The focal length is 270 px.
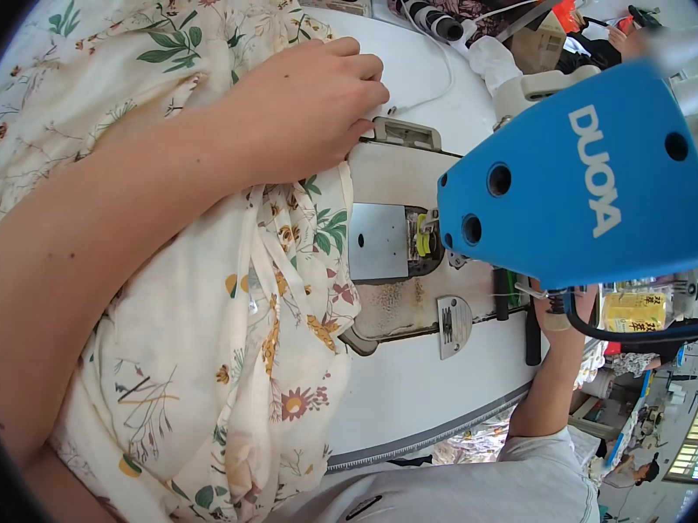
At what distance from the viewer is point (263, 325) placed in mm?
146

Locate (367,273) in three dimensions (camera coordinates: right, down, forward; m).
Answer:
(0.015, 0.010, 0.221)

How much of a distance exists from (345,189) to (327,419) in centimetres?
17.3

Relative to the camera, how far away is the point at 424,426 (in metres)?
0.23

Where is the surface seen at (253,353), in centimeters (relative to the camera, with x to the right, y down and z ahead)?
(-5.3, 5.1, 13.4)

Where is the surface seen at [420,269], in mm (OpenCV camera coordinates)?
(65, 8, 239)

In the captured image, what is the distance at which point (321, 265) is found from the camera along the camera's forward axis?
0.19m

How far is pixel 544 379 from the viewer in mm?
254

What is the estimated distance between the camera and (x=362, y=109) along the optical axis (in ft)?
0.51

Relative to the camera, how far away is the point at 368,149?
0.23 m

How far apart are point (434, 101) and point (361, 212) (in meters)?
0.17

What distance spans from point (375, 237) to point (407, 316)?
76mm

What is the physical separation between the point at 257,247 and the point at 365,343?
0.391 ft

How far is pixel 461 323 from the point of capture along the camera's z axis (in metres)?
0.25

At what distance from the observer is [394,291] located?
0.23 metres

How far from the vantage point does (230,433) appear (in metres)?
0.11
